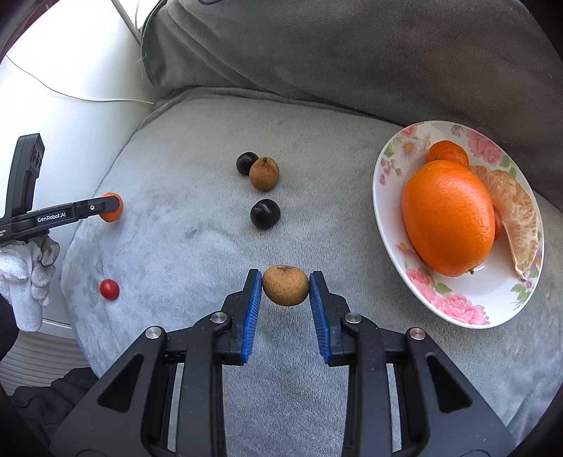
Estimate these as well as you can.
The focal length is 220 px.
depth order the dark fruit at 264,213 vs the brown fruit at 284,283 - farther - the dark fruit
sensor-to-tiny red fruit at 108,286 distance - 0.18 m
